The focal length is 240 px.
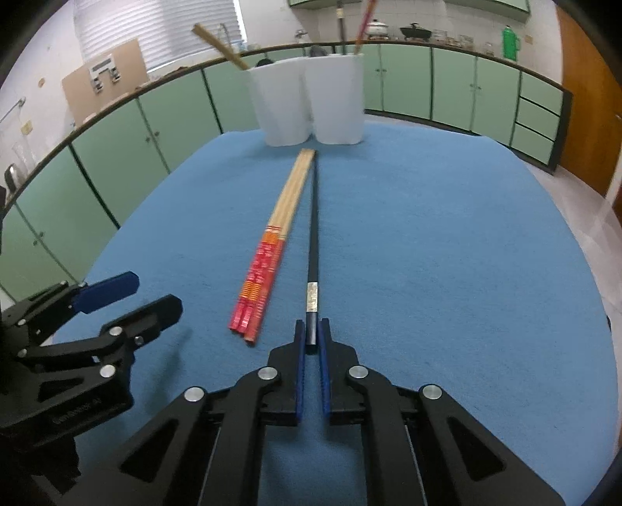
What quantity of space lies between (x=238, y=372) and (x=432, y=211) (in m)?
0.184

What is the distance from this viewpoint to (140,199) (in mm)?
1093

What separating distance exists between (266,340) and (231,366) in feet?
0.082

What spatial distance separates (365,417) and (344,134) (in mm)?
297

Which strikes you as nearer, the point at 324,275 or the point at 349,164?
the point at 324,275

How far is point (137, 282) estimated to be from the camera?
150 mm

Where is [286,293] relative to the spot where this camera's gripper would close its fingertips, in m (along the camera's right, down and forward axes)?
(-0.016, -0.019, 0.018)

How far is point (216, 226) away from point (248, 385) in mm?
170

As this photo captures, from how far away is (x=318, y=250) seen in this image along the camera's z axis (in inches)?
6.45

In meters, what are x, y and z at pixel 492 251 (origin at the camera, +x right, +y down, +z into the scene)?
(0.136, -0.010, 0.141)

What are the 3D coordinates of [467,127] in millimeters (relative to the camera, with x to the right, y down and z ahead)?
(1284, -1127, 1403)

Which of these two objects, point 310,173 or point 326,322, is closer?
point 326,322

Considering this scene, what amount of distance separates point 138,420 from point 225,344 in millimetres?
85

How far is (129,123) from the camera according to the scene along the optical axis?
82.7 centimetres

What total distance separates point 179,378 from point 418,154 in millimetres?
317

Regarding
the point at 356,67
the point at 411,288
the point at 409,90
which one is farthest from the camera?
the point at 409,90

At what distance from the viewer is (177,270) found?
6.96 inches

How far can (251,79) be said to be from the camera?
221mm

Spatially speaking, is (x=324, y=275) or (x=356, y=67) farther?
(x=356, y=67)

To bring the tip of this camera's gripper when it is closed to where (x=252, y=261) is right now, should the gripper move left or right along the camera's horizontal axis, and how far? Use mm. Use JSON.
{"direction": "left", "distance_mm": 43}

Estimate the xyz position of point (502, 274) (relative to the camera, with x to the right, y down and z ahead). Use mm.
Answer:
(134, 7, 127)

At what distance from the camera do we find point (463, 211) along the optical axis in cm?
17.1

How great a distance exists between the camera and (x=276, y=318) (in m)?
0.136

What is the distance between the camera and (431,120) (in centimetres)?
158.5

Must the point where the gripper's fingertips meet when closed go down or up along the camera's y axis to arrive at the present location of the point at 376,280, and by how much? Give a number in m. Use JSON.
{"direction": "up", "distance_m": 0.027}

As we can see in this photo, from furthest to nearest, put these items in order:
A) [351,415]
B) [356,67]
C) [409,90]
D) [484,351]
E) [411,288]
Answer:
[409,90] → [356,67] → [411,288] → [484,351] → [351,415]

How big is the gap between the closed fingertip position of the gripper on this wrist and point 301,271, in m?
0.043
